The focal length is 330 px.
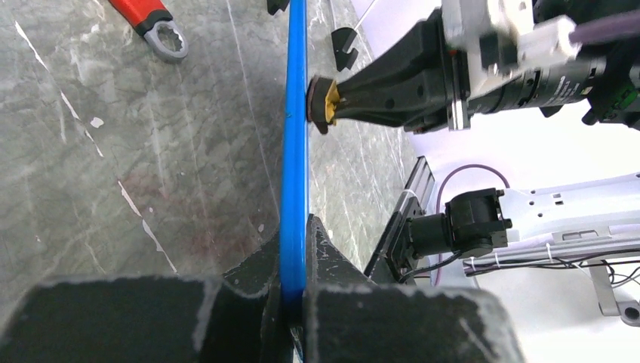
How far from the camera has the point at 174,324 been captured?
32 millimetres

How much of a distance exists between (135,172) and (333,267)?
0.172 m

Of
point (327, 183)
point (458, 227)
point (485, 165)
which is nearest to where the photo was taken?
point (327, 183)

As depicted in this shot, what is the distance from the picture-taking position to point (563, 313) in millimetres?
889

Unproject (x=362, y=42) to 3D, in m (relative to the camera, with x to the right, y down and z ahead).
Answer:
(0.086, -0.278, 0.642)

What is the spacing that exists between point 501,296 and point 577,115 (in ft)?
1.880

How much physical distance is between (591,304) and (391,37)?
86.2 centimetres

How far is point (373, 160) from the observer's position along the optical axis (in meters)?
0.522

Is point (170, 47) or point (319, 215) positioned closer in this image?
point (170, 47)

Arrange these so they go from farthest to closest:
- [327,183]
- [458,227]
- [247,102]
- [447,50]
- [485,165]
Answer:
[485,165] → [458,227] → [327,183] → [247,102] → [447,50]

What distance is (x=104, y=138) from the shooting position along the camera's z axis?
0.196 meters

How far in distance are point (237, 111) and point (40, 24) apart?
0.471 ft

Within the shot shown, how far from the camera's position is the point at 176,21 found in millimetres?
267

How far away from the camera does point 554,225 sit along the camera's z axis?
415mm

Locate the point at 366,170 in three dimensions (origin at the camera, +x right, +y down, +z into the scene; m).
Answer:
(0.071, -0.020, 0.491)

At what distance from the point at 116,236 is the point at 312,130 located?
25.5 centimetres

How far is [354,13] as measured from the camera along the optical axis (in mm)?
647

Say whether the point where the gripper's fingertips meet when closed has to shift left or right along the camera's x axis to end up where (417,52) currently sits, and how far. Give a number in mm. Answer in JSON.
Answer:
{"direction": "right", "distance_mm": 70}

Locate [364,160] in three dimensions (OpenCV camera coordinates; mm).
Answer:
(70, -35, 497)

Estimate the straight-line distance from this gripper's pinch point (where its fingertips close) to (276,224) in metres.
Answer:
0.156

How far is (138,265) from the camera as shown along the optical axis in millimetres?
193

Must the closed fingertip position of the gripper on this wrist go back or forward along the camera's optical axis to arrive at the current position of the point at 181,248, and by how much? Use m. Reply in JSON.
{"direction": "forward", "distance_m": 0.068}

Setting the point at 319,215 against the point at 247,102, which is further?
the point at 319,215

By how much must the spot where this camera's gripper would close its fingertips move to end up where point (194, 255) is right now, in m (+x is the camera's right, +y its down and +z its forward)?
(-0.080, 0.032, 0.074)

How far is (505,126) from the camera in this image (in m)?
0.672

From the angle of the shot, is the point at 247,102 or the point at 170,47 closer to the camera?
the point at 170,47

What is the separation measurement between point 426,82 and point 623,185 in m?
0.362
